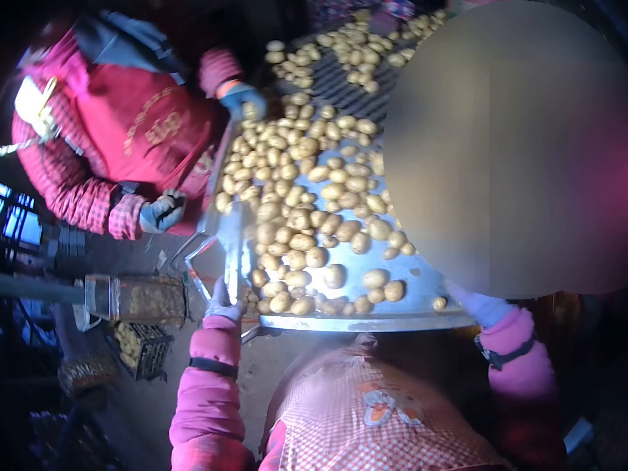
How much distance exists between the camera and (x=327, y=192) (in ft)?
1.673

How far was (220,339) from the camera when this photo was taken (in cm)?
35.0

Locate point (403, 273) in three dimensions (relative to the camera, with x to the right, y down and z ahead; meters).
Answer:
(0.183, 0.078, 0.470)

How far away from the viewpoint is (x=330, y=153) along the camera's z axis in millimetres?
548

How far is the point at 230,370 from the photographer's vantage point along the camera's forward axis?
1.091 feet

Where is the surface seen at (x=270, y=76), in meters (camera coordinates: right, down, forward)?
(-0.146, -0.499, 0.630)

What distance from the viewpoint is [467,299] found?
0.295 m

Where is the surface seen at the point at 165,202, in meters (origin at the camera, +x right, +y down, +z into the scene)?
(-0.305, -0.071, 0.423)

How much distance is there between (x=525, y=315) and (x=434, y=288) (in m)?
0.222

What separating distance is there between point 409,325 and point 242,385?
122.0cm

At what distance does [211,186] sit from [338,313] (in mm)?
426

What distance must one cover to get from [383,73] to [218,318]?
743mm

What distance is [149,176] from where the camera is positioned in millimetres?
473

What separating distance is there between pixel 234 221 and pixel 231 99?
287 mm

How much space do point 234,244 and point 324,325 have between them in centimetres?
24.1

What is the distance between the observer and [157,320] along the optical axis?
48.81 inches

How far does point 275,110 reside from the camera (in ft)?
1.982

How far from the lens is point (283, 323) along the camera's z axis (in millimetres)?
458
